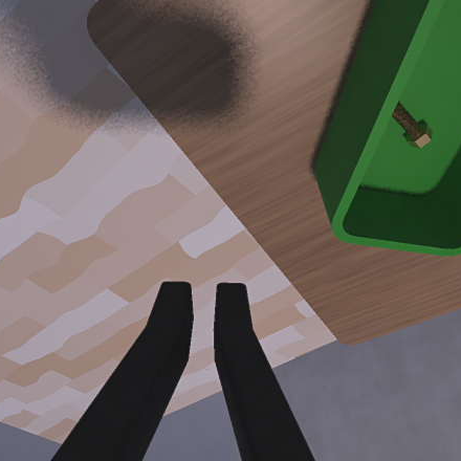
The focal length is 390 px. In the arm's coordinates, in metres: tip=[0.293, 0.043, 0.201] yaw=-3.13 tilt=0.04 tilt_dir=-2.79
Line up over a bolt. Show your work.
Bolt: at (412, 128)
Spot straight below the gripper: (215, 123)
Gap right in the picture ≈ 0.115 m
Gap up in the picture ≈ 0.005 m
Picture right, in the arm's axes = (cos(yaw), sin(yaw)) = (cos(-3.13), sin(-3.13)) = (-1.000, -0.012)
Picture up, in the arm's axes = (-sin(yaw), cos(yaw)) = (0.012, -1.000)
Move = gap right × picture right + gap up × picture up = 0.115 × (-1.000, -0.012) + 0.005 × (0.012, -1.000) = (-0.115, -0.006) m
New position = tip + move = (0.293, 0.043) + (-0.115, -0.006) = (0.178, 0.037) m
Length of the move = √((-0.115)² + (-0.006)²) = 0.115 m
Already lined up (within 0.02 m)? 0.115 ≥ 0.02, so no
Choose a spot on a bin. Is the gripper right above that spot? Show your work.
Bin: at (456, 88)
Spot straight below the gripper: (215, 123)
Gap right in the picture ≈ 0.138 m
Gap up in the picture ≈ 0.025 m
Picture right, in the arm's axes = (cos(yaw), sin(yaw)) = (cos(-3.13), sin(-3.13)) = (-1.000, -0.012)
Picture up, in the arm's axes = (-sin(yaw), cos(yaw)) = (0.012, -1.000)
Move = gap right × picture right + gap up × picture up = 0.138 × (-1.000, -0.012) + 0.025 × (0.012, -1.000) = (-0.138, -0.027) m
New position = tip + move = (0.293, 0.043) + (-0.138, -0.027) = (0.155, 0.016) m
Length of the move = √((-0.138)² + (-0.027)²) = 0.141 m
Lined up (within 0.02 m)? 0.141 ≥ 0.02, so no
